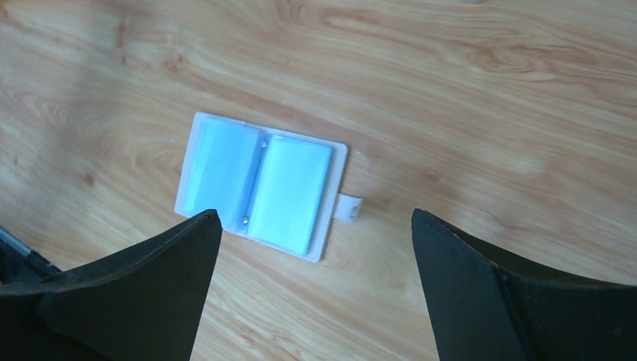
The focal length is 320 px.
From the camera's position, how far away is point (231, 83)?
1.028ft

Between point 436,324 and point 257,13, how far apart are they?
0.301 meters

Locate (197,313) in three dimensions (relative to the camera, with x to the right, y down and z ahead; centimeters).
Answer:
(-4.4, 5.1, 12.0)

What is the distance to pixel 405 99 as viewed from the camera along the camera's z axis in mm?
262

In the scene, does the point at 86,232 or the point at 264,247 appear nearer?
the point at 264,247

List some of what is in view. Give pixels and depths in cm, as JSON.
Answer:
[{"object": "card holder", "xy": [261, 186], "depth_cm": 29.0}]

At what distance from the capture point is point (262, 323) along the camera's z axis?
29.6 centimetres

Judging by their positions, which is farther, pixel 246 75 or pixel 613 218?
pixel 246 75

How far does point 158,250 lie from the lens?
0.313 ft

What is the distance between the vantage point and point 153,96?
0.343 m

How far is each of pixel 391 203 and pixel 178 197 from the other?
0.695ft

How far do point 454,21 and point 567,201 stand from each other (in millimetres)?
157

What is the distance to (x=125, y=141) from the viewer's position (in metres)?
0.354

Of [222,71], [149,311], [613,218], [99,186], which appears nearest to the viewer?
[149,311]

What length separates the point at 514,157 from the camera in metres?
0.236

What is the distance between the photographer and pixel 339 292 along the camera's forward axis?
274 mm

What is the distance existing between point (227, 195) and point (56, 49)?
0.309 m

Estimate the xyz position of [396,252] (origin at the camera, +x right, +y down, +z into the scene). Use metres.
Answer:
(0.066, 0.059, 0.260)
